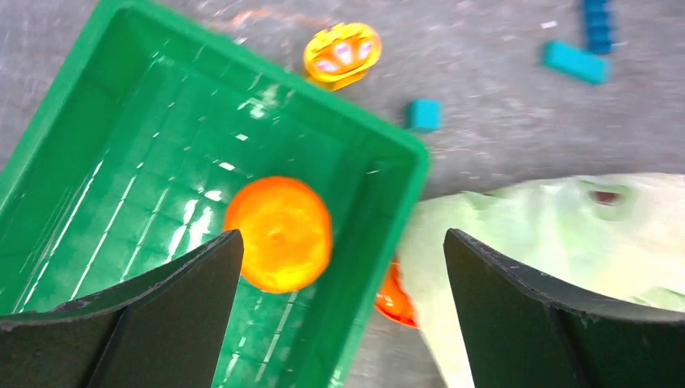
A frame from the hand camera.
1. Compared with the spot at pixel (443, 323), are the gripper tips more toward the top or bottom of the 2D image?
top
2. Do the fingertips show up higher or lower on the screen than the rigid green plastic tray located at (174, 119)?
lower
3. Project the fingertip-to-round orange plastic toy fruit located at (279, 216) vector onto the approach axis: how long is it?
6.1 cm
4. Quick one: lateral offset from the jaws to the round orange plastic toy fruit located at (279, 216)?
4.5 cm to the left
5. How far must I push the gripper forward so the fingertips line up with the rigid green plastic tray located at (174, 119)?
14.6 cm
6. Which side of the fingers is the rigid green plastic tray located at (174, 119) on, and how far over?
13.7 cm to the left
